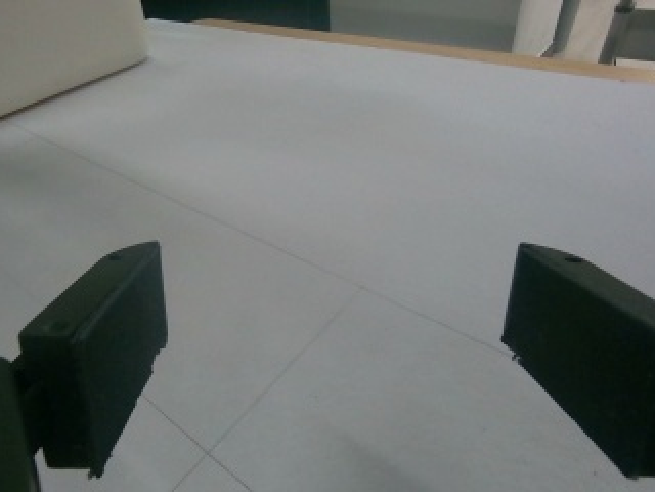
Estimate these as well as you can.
| pixel (306, 402) vs pixel (387, 279) closest | pixel (306, 402) |
| camera depth of pixel (559, 185) (centimetres) | 25 |
| pixel (559, 273) depth from viewpoint (centimetres) | 9 |
| spatial distance pixel (199, 349) to pixel (387, 279) (centimetres) | 9 |
